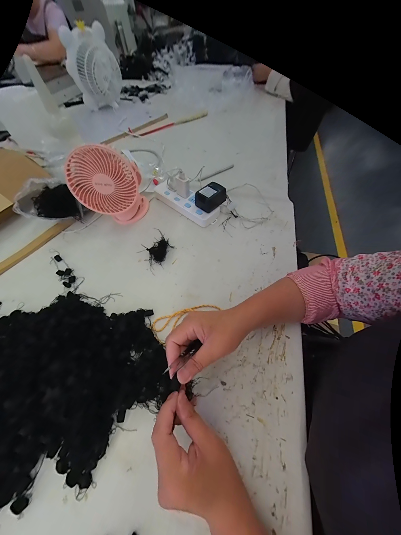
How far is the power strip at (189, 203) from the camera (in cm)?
51.1
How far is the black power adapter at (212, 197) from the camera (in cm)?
46.0
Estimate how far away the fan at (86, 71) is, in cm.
83.0
